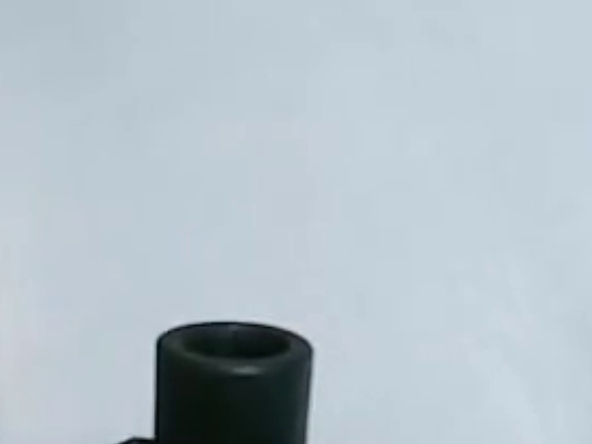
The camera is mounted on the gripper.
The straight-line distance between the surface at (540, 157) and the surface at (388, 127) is 5 centimeters.
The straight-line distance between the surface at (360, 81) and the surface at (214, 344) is 19 centimeters.
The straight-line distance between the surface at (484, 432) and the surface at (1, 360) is 14 centimeters.
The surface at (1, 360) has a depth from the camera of 27 centimeters.
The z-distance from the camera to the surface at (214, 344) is 13 centimeters.
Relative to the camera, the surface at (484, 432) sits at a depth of 23 centimeters.
